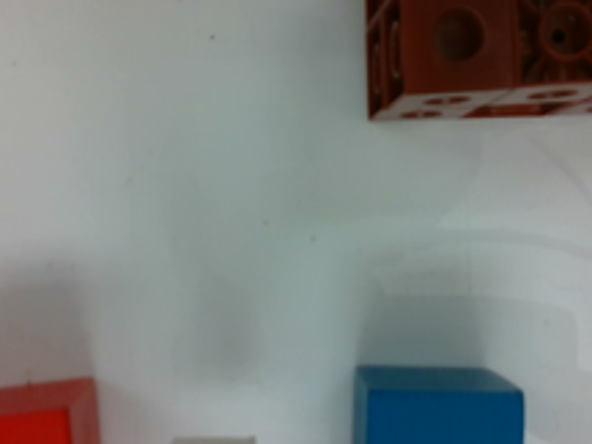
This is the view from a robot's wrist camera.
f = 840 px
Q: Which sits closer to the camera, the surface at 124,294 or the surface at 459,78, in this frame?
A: Should be the surface at 459,78.
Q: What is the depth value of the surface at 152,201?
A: The depth is 6.9 inches.
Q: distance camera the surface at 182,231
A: About 6.9 inches.
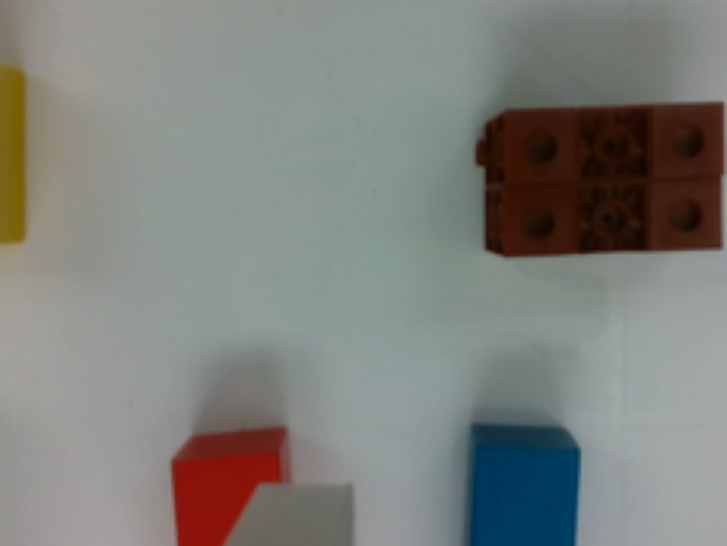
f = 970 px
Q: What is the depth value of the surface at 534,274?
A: The depth is 11.2 inches.
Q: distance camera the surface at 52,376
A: About 11.3 inches.
